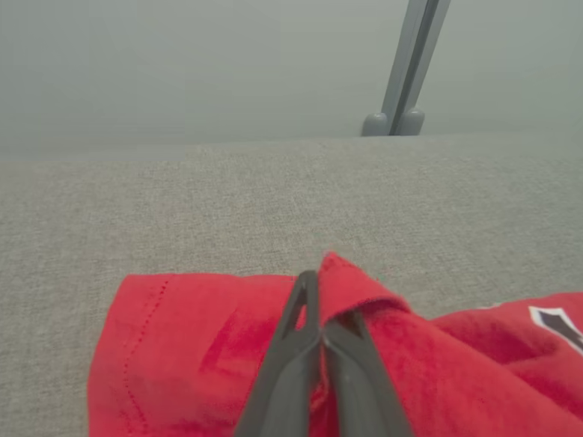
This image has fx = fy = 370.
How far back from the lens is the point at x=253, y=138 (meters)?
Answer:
Roughly 0.576 meters.
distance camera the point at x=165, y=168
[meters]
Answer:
Approximately 0.244 meters.
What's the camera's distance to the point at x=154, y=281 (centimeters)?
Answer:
The depth is 13.8 centimeters.
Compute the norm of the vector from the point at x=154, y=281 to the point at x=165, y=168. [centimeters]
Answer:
12.2 centimeters or so.
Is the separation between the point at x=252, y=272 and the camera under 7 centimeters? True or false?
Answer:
false
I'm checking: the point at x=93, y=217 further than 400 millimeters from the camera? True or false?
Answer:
false
